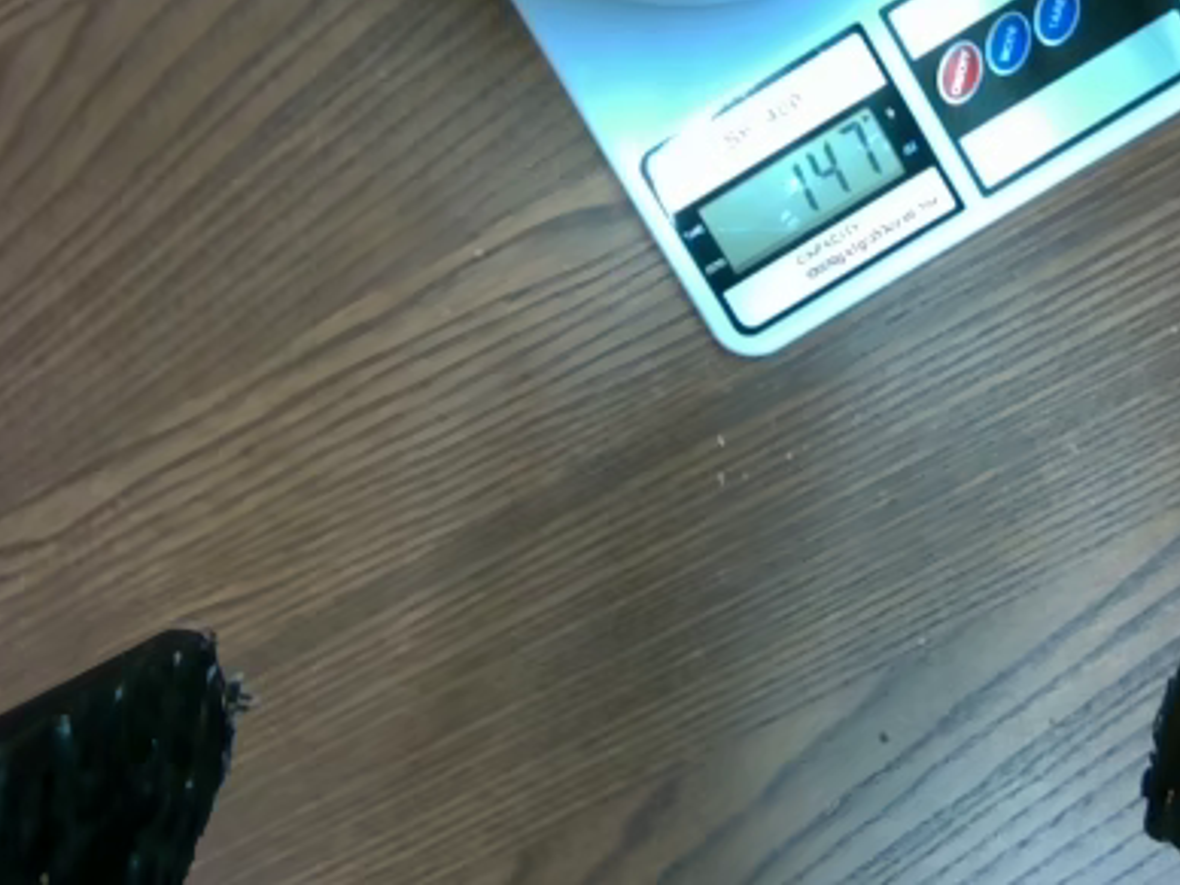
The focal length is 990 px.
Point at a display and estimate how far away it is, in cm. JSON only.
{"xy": [816, 183], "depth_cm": 25.9}
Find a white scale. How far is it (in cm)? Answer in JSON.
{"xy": [831, 120], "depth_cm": 25.7}
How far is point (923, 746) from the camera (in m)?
0.280
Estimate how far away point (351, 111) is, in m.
0.284
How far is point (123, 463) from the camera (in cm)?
29.2
